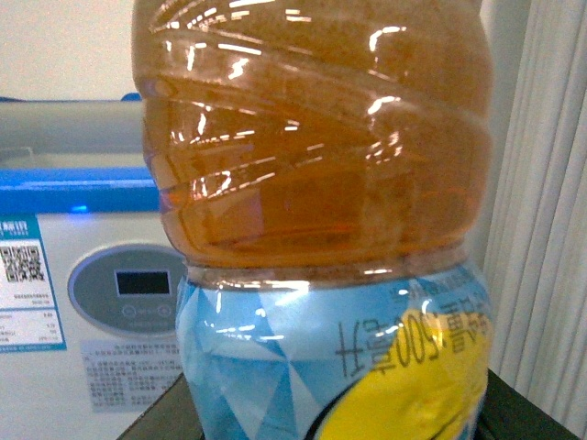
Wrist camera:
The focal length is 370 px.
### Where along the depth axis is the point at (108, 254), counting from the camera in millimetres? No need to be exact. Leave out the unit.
220

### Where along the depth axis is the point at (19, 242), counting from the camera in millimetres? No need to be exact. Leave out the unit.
217

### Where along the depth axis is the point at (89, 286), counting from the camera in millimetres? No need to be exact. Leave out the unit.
226

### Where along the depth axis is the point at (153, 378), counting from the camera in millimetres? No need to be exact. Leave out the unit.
255

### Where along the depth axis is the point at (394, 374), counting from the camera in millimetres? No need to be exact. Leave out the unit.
68

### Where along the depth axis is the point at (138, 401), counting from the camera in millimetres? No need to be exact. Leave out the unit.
262

